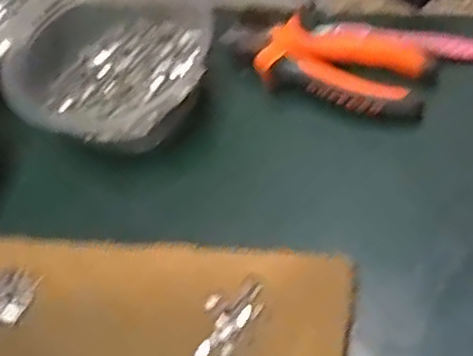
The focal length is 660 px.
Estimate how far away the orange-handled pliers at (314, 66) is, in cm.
47.1
